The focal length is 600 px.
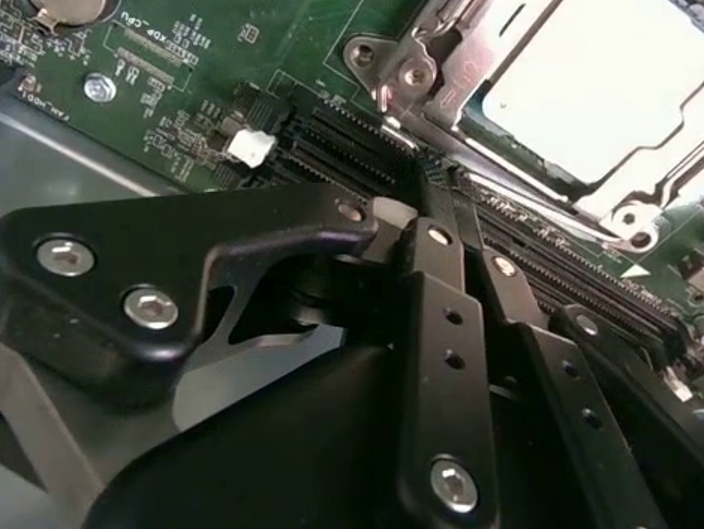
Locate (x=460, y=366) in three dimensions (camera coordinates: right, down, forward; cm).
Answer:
(1.5, 1.4, 8.4)

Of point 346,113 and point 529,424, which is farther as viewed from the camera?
point 346,113

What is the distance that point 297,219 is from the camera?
0.101 meters

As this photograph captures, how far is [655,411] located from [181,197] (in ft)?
0.278

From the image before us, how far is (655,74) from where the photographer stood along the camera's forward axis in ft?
0.420

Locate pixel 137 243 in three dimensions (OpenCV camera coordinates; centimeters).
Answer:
(-2.8, -0.3, 8.1)

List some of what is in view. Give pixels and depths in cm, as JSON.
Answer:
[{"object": "cpu", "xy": [607, 71], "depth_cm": 12.8}]

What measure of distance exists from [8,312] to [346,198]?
61mm

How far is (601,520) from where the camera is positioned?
66 millimetres

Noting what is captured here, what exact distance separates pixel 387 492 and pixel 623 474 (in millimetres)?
33

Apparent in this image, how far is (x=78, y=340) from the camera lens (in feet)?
0.225

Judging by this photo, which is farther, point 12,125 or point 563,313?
point 12,125

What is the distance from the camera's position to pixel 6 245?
0.071 meters

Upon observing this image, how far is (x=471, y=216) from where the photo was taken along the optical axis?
0.137 m

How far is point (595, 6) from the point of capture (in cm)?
11.9

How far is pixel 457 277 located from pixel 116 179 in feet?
0.343

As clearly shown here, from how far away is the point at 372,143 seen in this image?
0.509ft

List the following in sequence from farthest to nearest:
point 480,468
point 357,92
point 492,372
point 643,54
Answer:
point 357,92 → point 643,54 → point 492,372 → point 480,468
